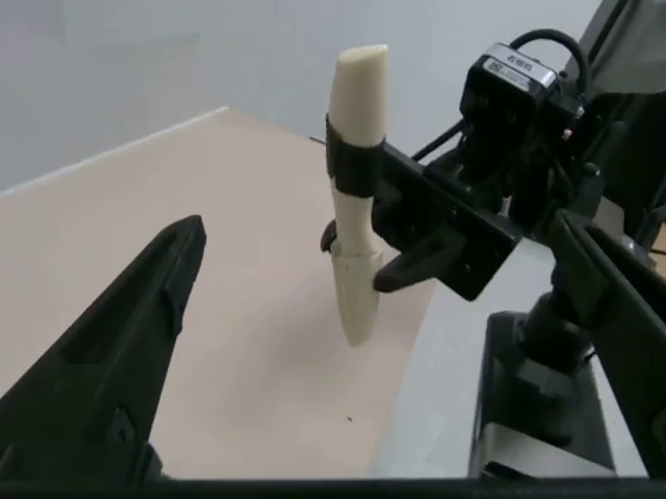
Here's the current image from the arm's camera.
Depth-wise, which is further back, point column 82, row 207 or the knife at column 354, row 207? Reply in plain English.
=> Point column 82, row 207 is farther.
Depth-wise, which is further back, point column 310, row 246 or point column 663, row 359? Reply in plain English.
=> Point column 310, row 246 is farther.
Depth-wise, which is further back, point column 192, row 265 or point column 360, row 398? Reply in plain English.
=> Point column 360, row 398 is farther.
Depth-wise, which is further back, point column 111, row 215 or point column 276, row 377? Reply in plain English.
=> Point column 111, row 215 is farther.
I need the actual distance from the knife at column 354, row 207 to point column 111, row 215, not the on-screen one. Roughly is fine. Reply in plain English.
=> ~52 centimetres
